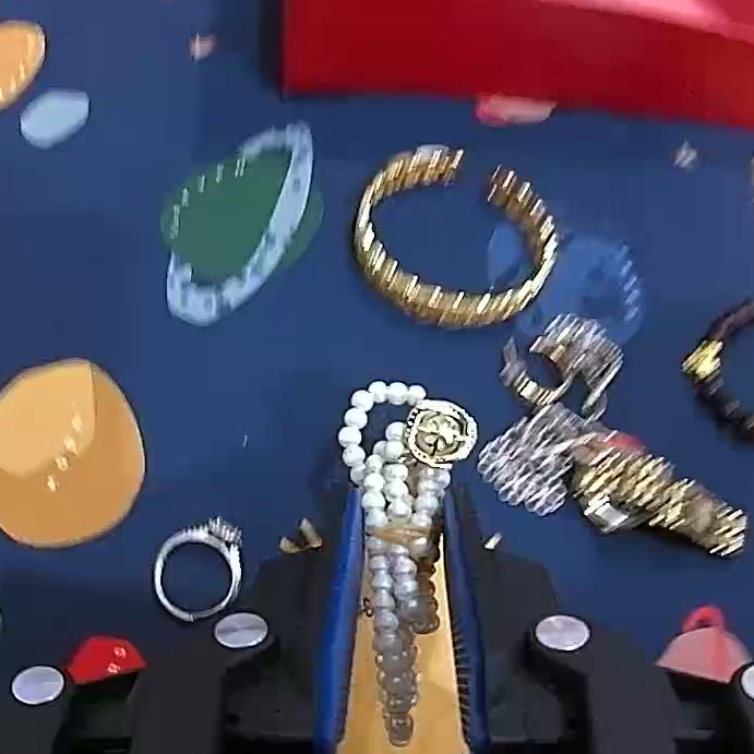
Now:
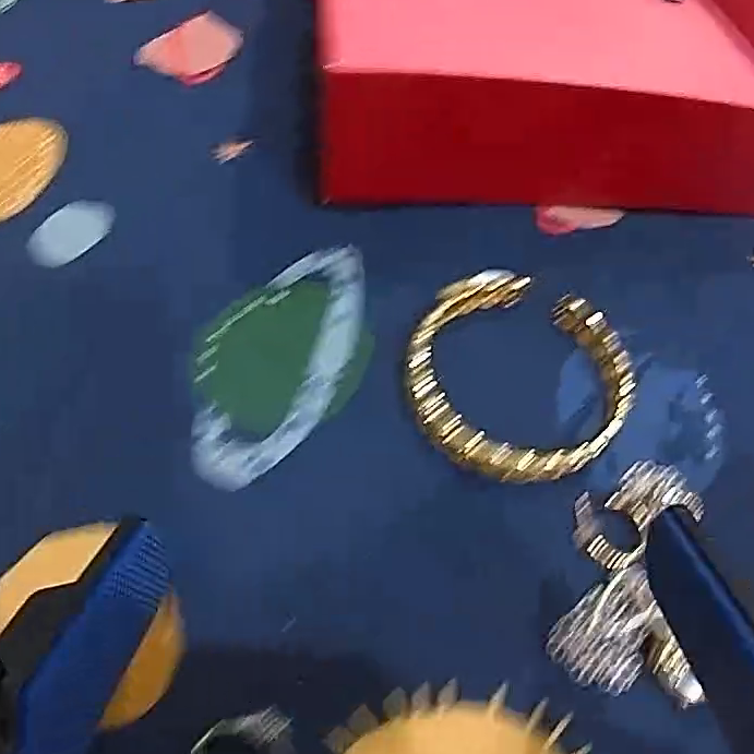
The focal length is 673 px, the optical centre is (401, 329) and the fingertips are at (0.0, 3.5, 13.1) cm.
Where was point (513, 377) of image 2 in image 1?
[449, 236]
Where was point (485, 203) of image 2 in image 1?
[430, 95]
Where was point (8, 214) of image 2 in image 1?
out of view
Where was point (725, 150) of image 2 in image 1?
[655, 58]
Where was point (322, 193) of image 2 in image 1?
[283, 81]
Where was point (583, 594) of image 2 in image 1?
[510, 424]
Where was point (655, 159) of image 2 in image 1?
[589, 64]
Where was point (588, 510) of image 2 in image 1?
[514, 352]
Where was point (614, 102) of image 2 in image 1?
[552, 10]
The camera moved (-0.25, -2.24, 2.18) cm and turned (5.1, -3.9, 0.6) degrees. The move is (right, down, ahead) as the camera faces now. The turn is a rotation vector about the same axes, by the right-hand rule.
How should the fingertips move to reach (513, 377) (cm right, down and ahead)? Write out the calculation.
Match in image 1: (449, 236)
Lens distortion: small
Corrected for the turn = (449, 236) rotated by (-5.1, 3.9, -0.6) degrees = (494, 295)
Disparity in y = 295 - 377 = -82 px
Pixels from centre = 295 - 329 = -34 px
Depth = (focal length * move down - pixels from centre * move ahead) / disparity = (673 * (-2.24) - (-34) * 2.18) / (-82) = (-1507.52 - (-74.12)) / (-82) = -1433.4 / (-82) = 17.5 cm
Right of the camera = (x - centre x) * depth / focal length = (513 - 401) * 17.5 / 673 = 2.9 cm
Down from the camera = (y - centre y) * depth / focal length = (377 - 329) * 17.5 / 673 = 1.2 cm
From the fingertips = (right, down, depth) - fingertips = (2.9, 1.2, 17.5) - (0.0, 3.5, 13.1) = (2.9, -2.3, 4.4) cm
Is that point where the fingertips would close? no
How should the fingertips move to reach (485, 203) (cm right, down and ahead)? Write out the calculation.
Match in image 1: (430, 95)
Lens distortion: too large to triangulate
Depth: about 21.0 cm
Right of the camera = (x - centre x) * depth / focal length = (485 - 401) * 21.0 / 673 = 2.6 cm
Down from the camera = (y - centre y) * depth / focal length = (203 - 329) * 21.0 / 673 = -3.9 cm
From the fingertips = (right, down, depth) - fingertips = (2.6, -3.9, 21.0) - (0.0, 3.5, 13.1) = (2.6, -7.4, 7.9) cm
Is that point where the fingertips would close? no
